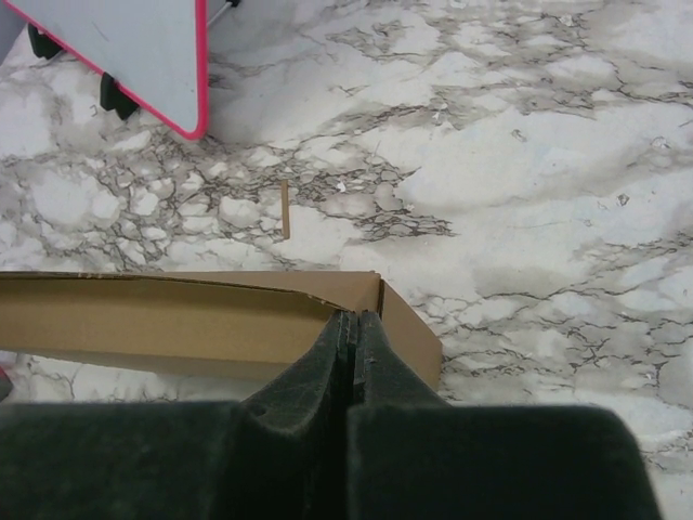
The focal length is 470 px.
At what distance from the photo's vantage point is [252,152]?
0.383 meters

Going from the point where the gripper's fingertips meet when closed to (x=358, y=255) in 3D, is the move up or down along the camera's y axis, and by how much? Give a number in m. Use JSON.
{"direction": "up", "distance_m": 0.023}

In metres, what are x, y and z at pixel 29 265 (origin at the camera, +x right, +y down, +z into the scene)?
(-0.271, 0.005, 0.418)

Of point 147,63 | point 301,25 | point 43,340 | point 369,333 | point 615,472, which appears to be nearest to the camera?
point 615,472

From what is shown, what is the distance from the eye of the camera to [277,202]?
35.7 cm

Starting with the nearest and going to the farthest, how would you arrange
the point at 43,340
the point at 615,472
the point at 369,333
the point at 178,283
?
the point at 615,472
the point at 369,333
the point at 178,283
the point at 43,340

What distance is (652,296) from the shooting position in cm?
24.9

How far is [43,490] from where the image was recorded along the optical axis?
31 mm

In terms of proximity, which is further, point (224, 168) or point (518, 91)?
point (224, 168)

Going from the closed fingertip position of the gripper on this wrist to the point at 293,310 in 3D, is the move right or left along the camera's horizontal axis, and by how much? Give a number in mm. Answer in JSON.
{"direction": "left", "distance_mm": 22}

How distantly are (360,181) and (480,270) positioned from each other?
10.9 cm

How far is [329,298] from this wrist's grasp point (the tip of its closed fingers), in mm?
12

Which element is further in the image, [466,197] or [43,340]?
[466,197]

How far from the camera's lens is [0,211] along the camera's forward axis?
0.456 m

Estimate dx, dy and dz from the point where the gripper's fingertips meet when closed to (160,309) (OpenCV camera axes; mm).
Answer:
(-74, -1, 31)

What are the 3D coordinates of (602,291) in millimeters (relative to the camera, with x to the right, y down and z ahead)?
(147, 18, 259)

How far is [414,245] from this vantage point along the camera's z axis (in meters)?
0.308

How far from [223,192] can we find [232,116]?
73 millimetres

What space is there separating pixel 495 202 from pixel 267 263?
162mm

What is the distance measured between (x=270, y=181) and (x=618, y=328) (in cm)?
25.8

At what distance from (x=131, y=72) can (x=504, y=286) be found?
0.343 metres

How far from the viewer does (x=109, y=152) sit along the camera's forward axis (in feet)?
1.436

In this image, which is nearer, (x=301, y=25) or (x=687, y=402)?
(x=687, y=402)

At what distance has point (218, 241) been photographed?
1.185 feet

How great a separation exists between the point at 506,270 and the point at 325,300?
0.167 meters

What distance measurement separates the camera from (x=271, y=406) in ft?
0.249

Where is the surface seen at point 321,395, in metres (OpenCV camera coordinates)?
(-0.004, 0.023, 0.081)
